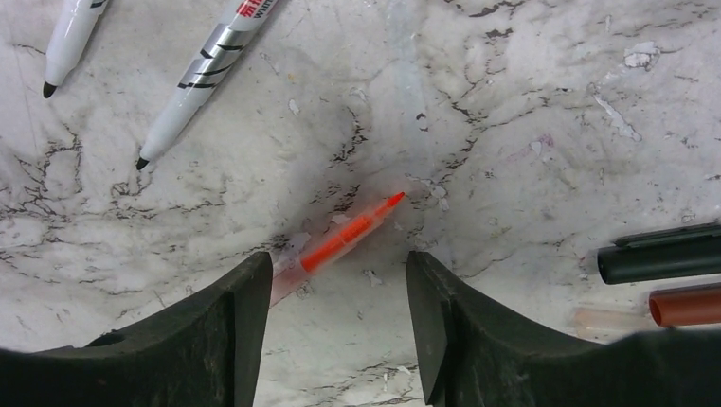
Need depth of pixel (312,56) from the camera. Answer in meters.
0.12 m
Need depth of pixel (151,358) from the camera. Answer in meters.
0.06 m
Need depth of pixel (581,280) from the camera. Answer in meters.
0.15 m
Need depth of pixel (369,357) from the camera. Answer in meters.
0.18 m
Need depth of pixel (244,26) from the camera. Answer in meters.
0.11 m
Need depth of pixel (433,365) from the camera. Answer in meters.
0.11 m
